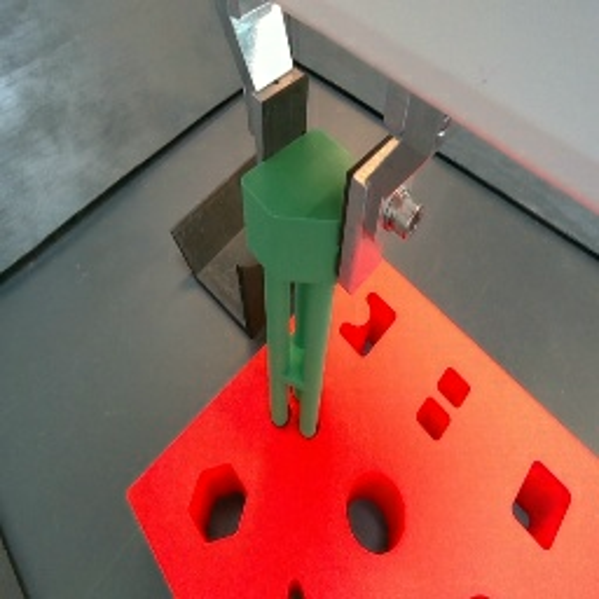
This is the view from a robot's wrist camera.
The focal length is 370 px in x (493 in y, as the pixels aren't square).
Query: Could you check which is nearer to the camera, the spot at pixel (120, 150) or the spot at pixel (167, 529)?
Result: the spot at pixel (167, 529)
Query: Say how far the spot at pixel (307, 204) is from the spot at pixel (167, 529). Measure in mm.
Result: roughly 171 mm
Query: Please verify whether the lens is less than 600 mm from the spot at pixel (263, 431).
Result: yes
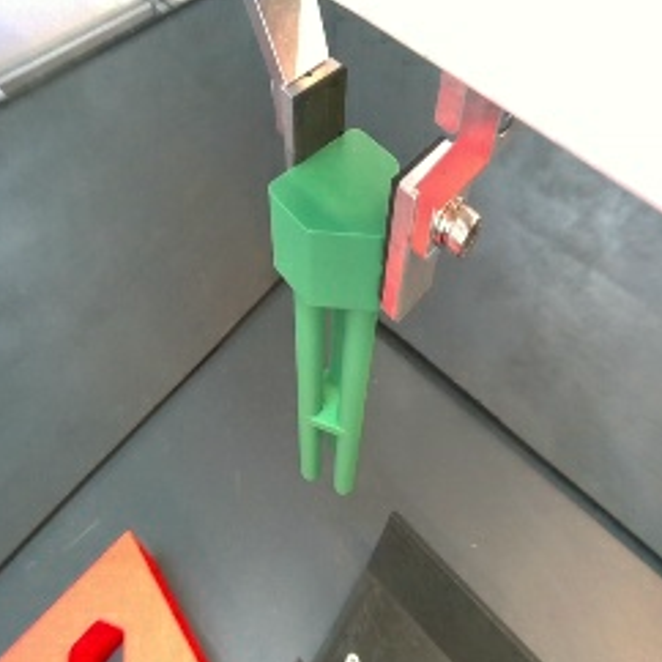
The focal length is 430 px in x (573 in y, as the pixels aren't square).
Query: Could you check which is nearer to the camera, the spot at pixel (403, 562) or the spot at pixel (135, 113)?
Result: the spot at pixel (403, 562)
Query: Say how far the spot at pixel (403, 562) is from the spot at pixel (482, 348). Measure in mm.
Result: roughly 158 mm
Query: Please verify whether the lens is less than 600 mm from the spot at pixel (482, 348).
Result: yes
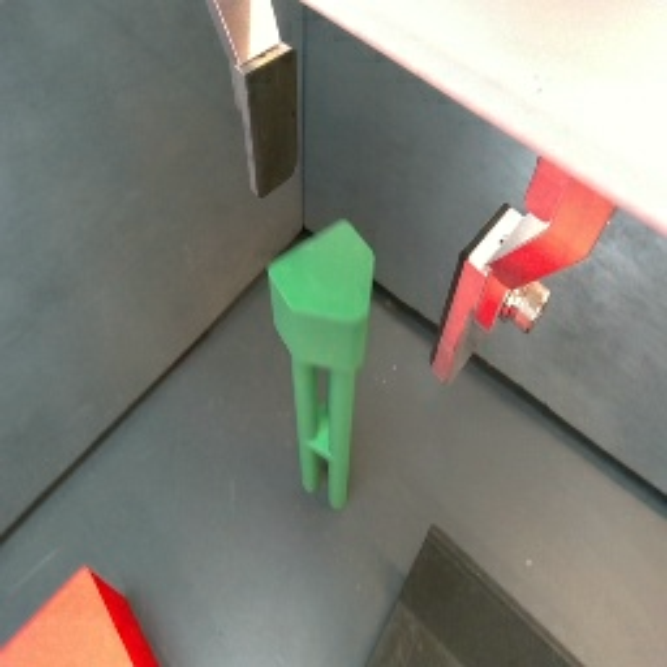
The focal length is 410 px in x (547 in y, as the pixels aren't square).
Query: Say how far the spot at pixel (287, 394) is from the spot at pixel (629, 506). Measure in mm.
Result: roughly 240 mm
Query: Please verify whether the lens is less than 200 mm from the spot at pixel (629, 506).
Result: no
